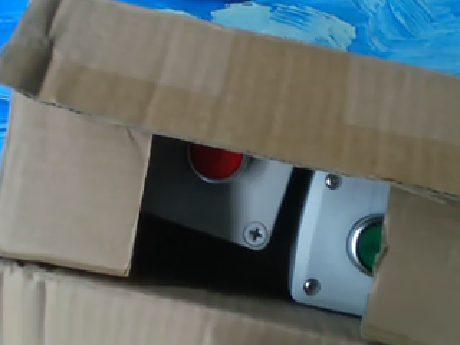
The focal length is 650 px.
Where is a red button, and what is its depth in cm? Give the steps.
Location: (216, 163)
Edges: (191, 160), (240, 170)
Size in pixels = √((240 - 191)² + (170 - 160)²) = 50 px
Real size ≈ 2.3 cm
Distance from the camera = focal length · real size / size in pixels = 650 · 2.3 / 50 = 29.9 cm
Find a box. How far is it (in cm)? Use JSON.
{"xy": [120, 71], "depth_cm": 23.5}
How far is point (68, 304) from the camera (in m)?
0.250
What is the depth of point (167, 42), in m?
0.245
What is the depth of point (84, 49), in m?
0.238
